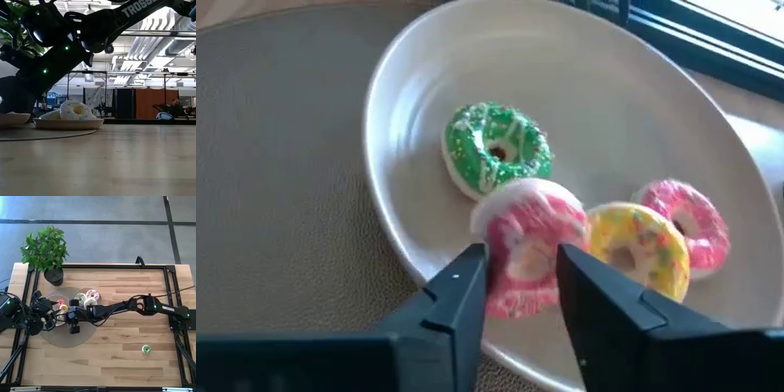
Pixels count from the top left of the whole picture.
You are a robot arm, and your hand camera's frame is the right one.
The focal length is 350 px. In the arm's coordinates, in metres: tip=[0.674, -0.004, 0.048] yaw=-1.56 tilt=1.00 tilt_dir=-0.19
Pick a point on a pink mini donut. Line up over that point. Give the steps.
Pink mini donut: pixel (527, 245)
Going straight down, the gripper lands at: (525, 257)
Offset right in the picture ≈ 0.000 m
Offset up in the picture ≈ 0.004 m
Picture right, in the arm's axes = (cos(yaw), sin(yaw)) = (cos(-1.56), sin(-1.56)) = (0.011, -1.000)
Picture up, in the arm's axes = (-sin(yaw), cos(yaw)) = (1.000, 0.011)
Move = offset right × picture right + offset up × picture up = 0.000 × (0.011, -1.000) + 0.004 × (1.000, 0.011) = (0.004, 0.000) m
Target = tip + move = (0.674, -0.004) + (0.004, 0.000) = (0.678, -0.004) m
Distance to move = √(0.004² + 0.000²) = 0.004 m
Lined up already (within 0.02 m)? 0.004 < 0.02, so yes
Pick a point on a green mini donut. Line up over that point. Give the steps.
Green mini donut: pixel (498, 147)
Going straight down, the gripper lands at: (525, 257)
Offset right in the picture ≈ -0.002 m
Offset up in the picture ≈ 0.063 m
Picture right, in the arm's axes = (cos(yaw), sin(yaw)) = (cos(-1.56), sin(-1.56)) = (0.011, -1.000)
Picture up, in the arm's axes = (-sin(yaw), cos(yaw)) = (1.000, 0.011)
Move = offset right × picture right + offset up × picture up = -0.002 × (0.011, -1.000) + 0.063 × (1.000, 0.011) = (0.063, 0.003) m
Target = tip + move = (0.674, -0.004) + (0.063, 0.003) = (0.737, -0.001) m
Distance to move = √(0.063² + 0.003²) = 0.063 m
Lined up already (within 0.02 m)? 0.063 ≥ 0.02, so no
